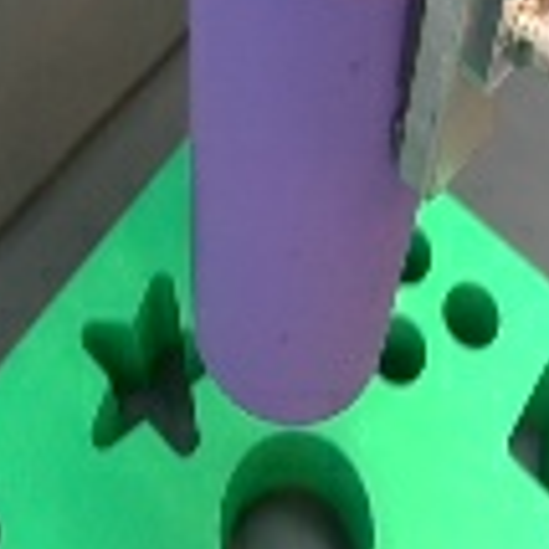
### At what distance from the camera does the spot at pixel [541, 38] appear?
About 11.0 cm

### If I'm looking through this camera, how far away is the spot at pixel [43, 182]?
About 38.2 cm

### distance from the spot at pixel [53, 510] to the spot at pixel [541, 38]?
About 22.0 cm

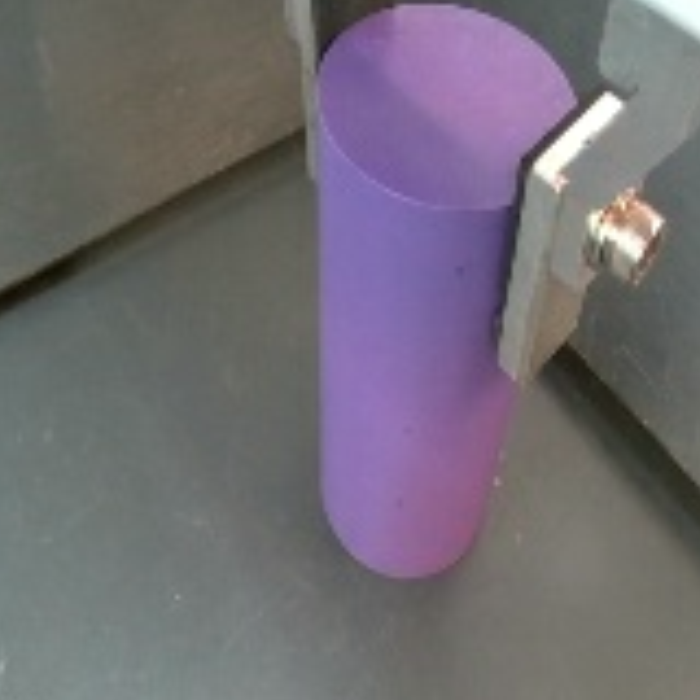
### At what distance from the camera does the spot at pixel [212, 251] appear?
About 24.9 cm

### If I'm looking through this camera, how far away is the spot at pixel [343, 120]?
About 13.1 cm

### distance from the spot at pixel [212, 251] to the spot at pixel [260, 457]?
About 6.9 cm

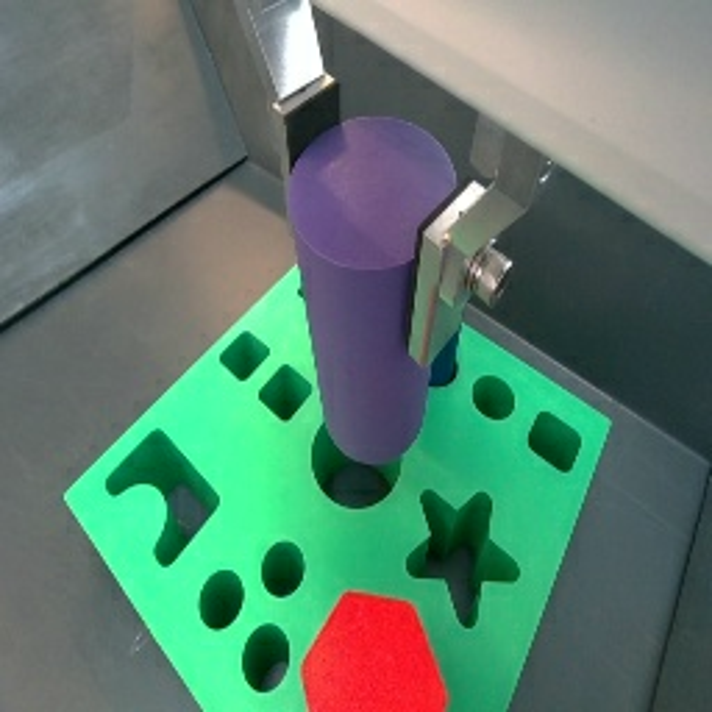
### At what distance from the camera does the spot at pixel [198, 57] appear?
About 49.2 cm

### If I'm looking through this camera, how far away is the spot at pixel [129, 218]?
About 43.5 cm

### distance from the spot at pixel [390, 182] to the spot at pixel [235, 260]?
About 31.6 cm

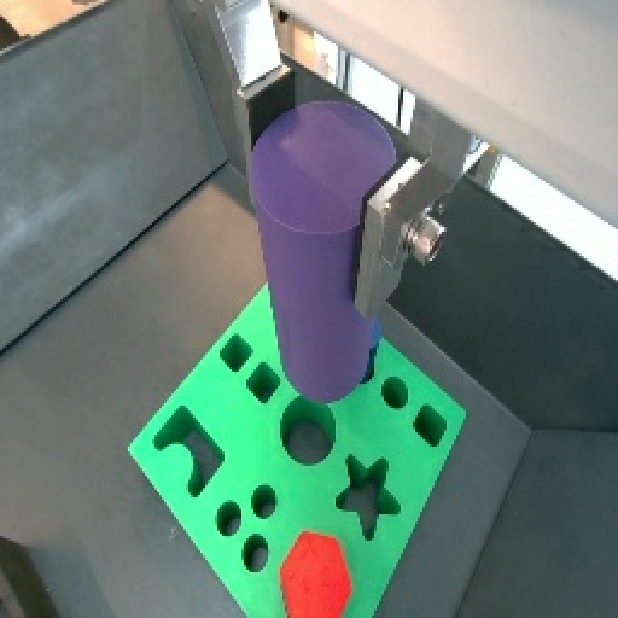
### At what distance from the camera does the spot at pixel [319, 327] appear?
About 15.2 cm

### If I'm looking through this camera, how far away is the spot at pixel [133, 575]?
About 34.3 cm

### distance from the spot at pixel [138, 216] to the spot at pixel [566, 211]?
About 58.4 cm

